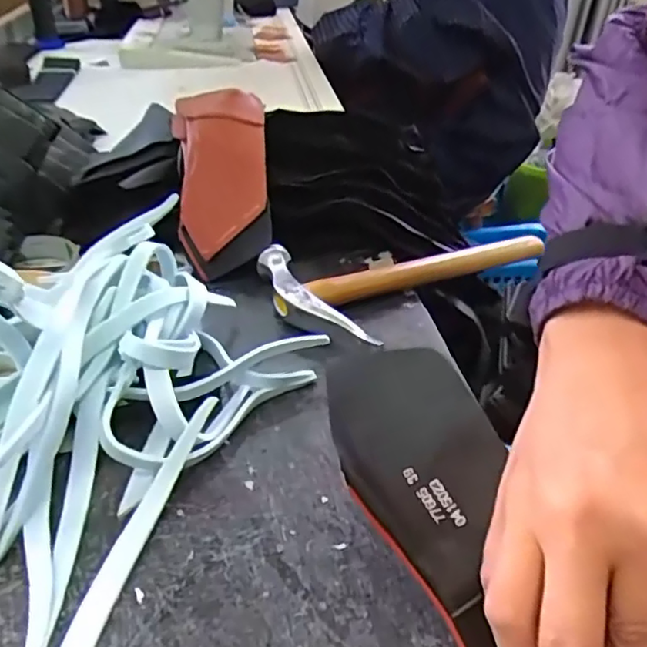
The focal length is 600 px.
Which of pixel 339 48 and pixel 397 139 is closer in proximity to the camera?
pixel 397 139

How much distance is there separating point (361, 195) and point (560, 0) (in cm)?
83.7

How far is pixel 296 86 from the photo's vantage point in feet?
3.510

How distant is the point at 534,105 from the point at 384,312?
0.904m

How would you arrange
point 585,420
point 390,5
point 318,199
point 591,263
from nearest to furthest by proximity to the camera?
point 585,420 → point 591,263 → point 318,199 → point 390,5

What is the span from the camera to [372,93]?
1091 mm

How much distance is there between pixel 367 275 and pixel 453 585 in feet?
0.821

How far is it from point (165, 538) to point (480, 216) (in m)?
1.086

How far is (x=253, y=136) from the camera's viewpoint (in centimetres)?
50.4

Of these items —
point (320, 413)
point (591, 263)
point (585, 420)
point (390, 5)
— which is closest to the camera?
point (585, 420)

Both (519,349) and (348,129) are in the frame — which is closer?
(519,349)

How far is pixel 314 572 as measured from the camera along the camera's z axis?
0.888 feet

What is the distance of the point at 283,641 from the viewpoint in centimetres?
24.5

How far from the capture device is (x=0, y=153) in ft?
1.620

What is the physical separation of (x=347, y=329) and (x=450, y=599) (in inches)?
7.42

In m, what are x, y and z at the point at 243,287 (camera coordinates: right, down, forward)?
(-0.063, -0.028, 0.470)

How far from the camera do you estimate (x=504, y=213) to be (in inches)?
75.50

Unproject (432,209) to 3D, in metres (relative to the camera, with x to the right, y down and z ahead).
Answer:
(0.094, -0.098, 0.519)

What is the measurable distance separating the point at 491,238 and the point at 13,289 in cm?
112.7

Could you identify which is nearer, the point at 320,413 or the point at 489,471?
the point at 489,471

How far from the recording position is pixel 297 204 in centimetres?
50.0

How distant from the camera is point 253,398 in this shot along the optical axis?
0.352 m

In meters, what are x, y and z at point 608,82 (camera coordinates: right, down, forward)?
(0.148, -0.126, 0.314)
